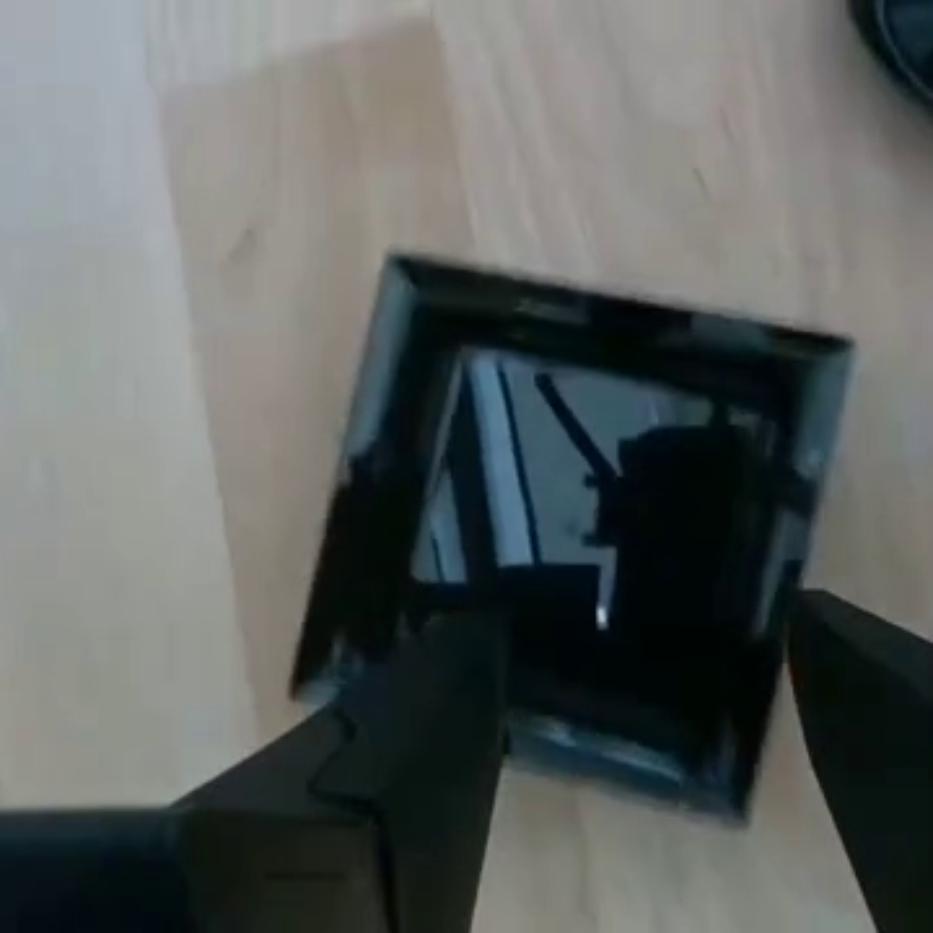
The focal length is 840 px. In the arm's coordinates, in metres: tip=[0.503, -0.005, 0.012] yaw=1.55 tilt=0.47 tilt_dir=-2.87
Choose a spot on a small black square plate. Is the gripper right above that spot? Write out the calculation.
Small black square plate: pixel (581, 506)
Going straight down, the gripper lands at: (641, 618)
Gap right in the image ≈ -0.008 m
Gap up in the image ≈ 0.015 m
Image right, in the arm's axes = (cos(yaw), sin(yaw)) = (cos(1.55), sin(1.55)) = (0.021, 1.000)
Image up, in the arm's axes = (-sin(yaw), cos(yaw)) = (-1.000, 0.021)
Move = gap right × image right + gap up × image up = -0.008 × (0.021, 1.000) + 0.015 × (-1.000, 0.021) = (-0.015, -0.008) m
Target = tip + move = (0.503, -0.005) + (-0.015, -0.008) = (0.488, -0.013) m
Distance to move = √((-0.015)² + (-0.008)²) = 0.017 m
Lined up (within 0.02 m)? 0.017 < 0.02, so yes
